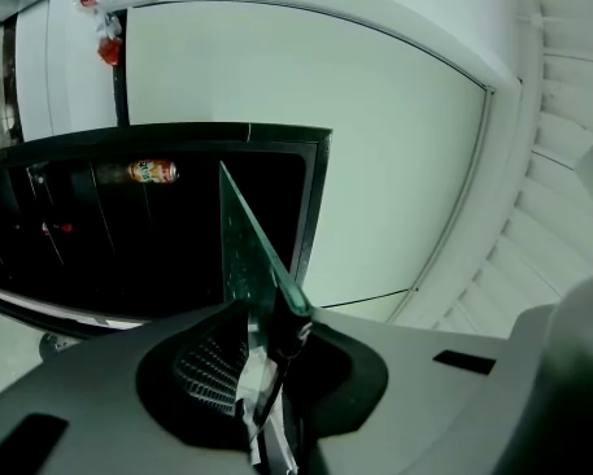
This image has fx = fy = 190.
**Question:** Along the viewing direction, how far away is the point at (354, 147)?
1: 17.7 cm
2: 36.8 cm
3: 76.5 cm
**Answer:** 3

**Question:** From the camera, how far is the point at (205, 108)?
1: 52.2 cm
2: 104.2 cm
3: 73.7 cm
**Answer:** 1

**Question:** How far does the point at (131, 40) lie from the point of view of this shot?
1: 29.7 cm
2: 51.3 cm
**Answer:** 1

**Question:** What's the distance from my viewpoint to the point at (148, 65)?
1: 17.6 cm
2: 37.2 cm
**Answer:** 2

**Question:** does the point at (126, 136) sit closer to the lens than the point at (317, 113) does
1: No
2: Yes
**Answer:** 2

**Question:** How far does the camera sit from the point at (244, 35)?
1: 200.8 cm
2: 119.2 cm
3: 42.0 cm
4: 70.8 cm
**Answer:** 3

